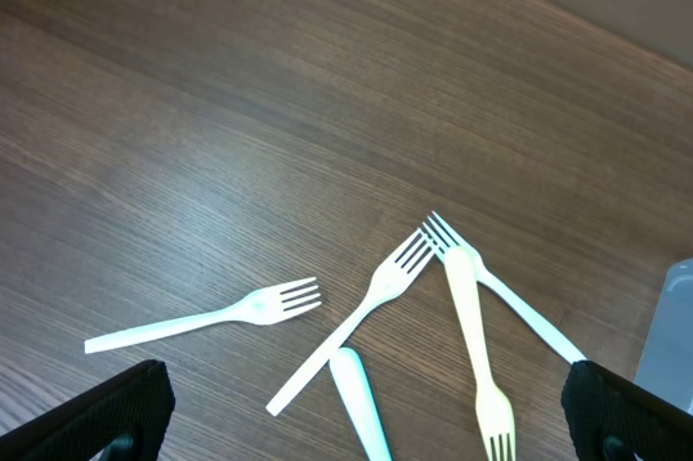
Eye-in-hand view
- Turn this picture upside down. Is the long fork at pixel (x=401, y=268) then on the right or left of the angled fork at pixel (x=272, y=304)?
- Left
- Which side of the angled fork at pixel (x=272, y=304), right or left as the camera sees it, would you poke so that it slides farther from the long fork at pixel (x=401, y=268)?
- Right
